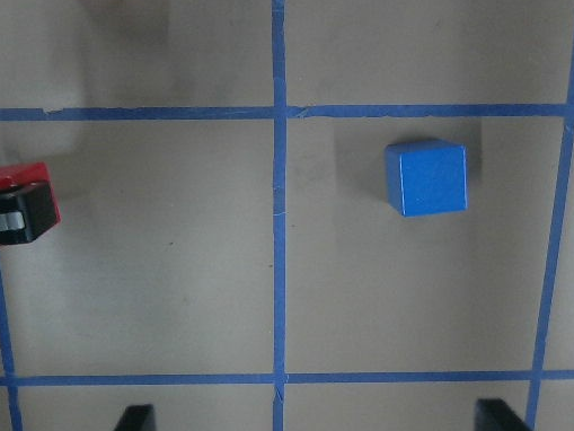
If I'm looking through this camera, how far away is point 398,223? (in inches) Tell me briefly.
The depth is 17.8 in.
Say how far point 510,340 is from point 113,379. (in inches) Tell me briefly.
It's about 14.4 in.
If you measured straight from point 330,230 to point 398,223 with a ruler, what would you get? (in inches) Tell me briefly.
Approximately 2.3 in.
